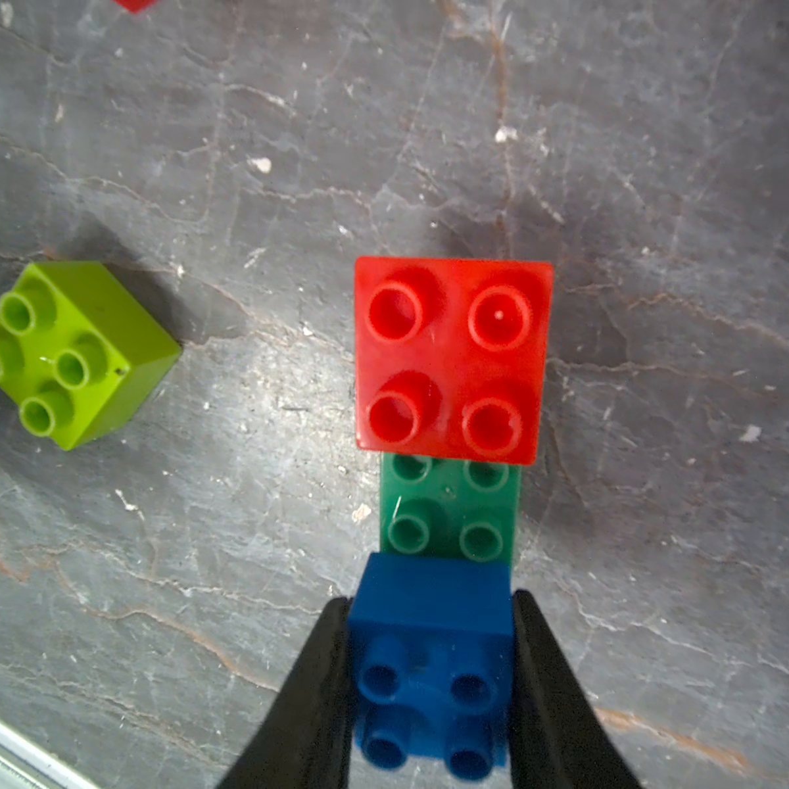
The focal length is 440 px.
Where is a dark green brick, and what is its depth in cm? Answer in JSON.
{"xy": [446, 502], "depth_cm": 9.6}
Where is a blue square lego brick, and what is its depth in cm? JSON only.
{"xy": [429, 617], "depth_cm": 8.4}
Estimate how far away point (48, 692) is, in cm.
16.2
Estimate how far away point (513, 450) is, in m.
0.075
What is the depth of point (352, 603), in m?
0.093
